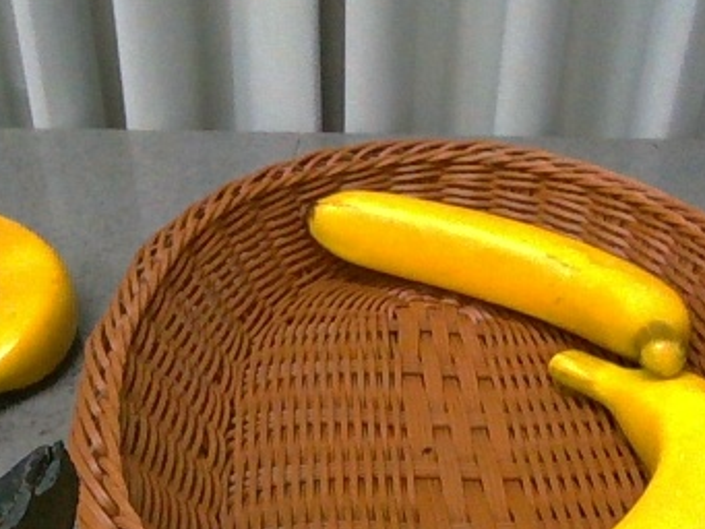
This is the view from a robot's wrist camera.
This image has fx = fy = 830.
Query: Which is nearest the camera out of point (32, 476) and point (424, 377)?
a) point (424, 377)
b) point (32, 476)
Result: b) point (32, 476)
Query: Which one's further back, point (513, 29) or point (410, 341)?
a) point (410, 341)
b) point (513, 29)
Result: b) point (513, 29)
Query: Which is farther from the spot the photo was taken from, point (511, 44) or point (668, 337)?
a) point (668, 337)
b) point (511, 44)
Result: b) point (511, 44)
Query: How far off is point (131, 360) from whoever took this picture?
a) 199 mm
b) 278 mm
c) 390 mm
d) 142 mm
Result: b) 278 mm
Query: distance from point (131, 360) to point (511, 44)?
a) 219 mm
b) 439 mm
Result: b) 439 mm
